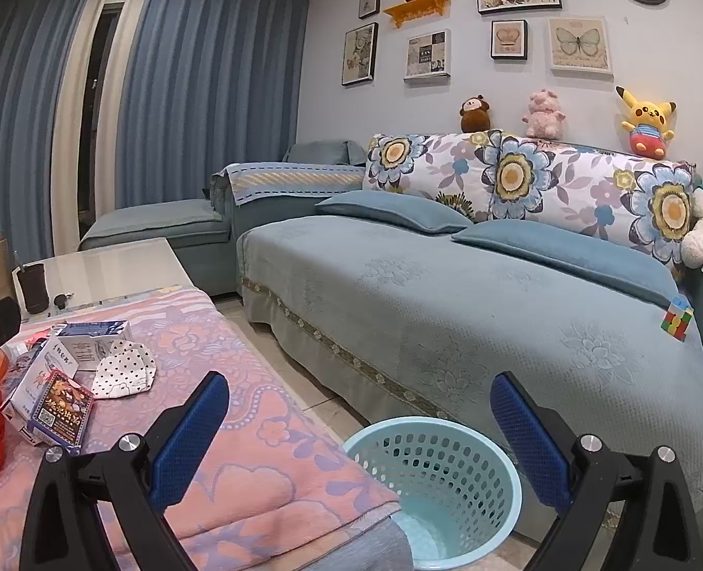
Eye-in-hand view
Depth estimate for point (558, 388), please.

Around 36.8 centimeters.

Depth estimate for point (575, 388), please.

Around 34.8 centimeters.

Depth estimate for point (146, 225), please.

Around 115.4 centimeters.

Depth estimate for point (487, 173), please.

Around 102.5 centimeters.

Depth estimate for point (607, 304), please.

Around 47.4 centimeters.

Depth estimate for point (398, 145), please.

Around 130.1 centimeters.

